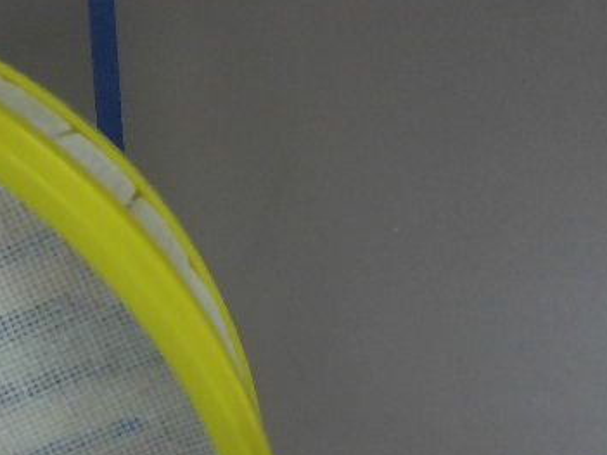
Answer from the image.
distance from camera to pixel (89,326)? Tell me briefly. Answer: The estimated depth of pixel (89,326) from the camera is 16.5 cm.
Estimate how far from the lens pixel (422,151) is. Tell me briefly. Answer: The distance between the lens and pixel (422,151) is 32.4 cm.
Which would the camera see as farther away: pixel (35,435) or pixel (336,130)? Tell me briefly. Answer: Given pixel (35,435) and pixel (336,130), the farther one from the lens is pixel (336,130).
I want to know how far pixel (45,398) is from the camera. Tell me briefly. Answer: The camera sees pixel (45,398) at a depth of 16.3 cm.
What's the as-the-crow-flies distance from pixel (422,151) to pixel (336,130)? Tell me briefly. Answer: In the real scene, pixel (422,151) and pixel (336,130) are separated by 3.5 cm, point to point.
